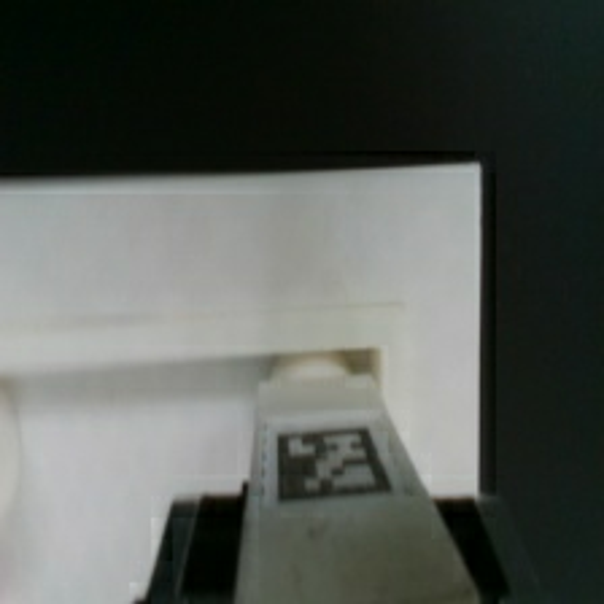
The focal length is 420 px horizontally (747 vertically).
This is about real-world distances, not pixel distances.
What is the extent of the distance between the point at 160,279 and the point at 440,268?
0.074m

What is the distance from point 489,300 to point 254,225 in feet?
0.267

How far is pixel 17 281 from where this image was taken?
112 mm

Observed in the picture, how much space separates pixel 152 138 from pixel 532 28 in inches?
4.80

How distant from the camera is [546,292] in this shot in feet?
0.466

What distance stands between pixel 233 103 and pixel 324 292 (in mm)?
50

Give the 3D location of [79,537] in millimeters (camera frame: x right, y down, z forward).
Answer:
(-78, 47, 147)

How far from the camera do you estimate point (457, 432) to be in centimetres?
11.7

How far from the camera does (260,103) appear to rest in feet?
0.446

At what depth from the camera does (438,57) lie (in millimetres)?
135

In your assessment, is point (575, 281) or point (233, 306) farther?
point (575, 281)

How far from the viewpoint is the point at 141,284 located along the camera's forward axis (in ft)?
0.369

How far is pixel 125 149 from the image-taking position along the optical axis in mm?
137

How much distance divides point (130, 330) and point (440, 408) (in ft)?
0.276

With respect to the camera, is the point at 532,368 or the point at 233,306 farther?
the point at 532,368

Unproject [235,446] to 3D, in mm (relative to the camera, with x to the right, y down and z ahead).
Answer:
(-24, 28, 144)

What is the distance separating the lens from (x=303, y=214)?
111 millimetres

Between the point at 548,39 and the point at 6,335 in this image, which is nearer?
the point at 6,335

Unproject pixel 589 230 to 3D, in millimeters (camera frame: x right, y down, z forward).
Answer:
(93, -12, 140)

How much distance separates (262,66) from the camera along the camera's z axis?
5.31 inches

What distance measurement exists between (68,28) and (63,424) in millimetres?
72
